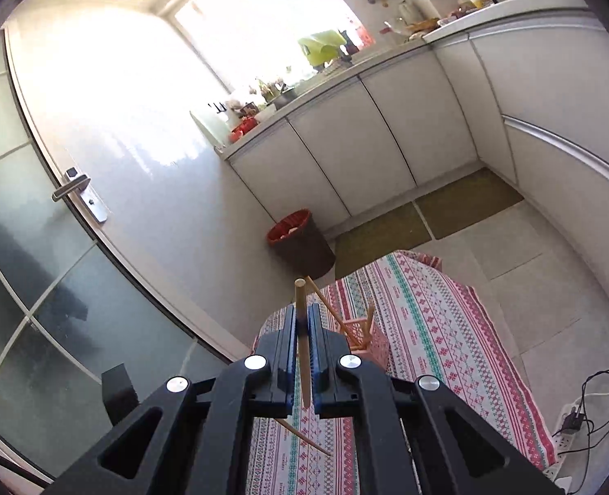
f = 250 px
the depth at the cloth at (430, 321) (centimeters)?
approximately 47.0 cm

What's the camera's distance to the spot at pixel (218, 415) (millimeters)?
approximately 53 mm

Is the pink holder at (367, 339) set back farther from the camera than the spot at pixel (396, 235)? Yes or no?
no

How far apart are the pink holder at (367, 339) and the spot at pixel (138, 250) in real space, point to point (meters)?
approximately 0.575 m

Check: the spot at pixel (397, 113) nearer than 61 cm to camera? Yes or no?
no

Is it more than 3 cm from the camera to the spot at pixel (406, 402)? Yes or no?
yes

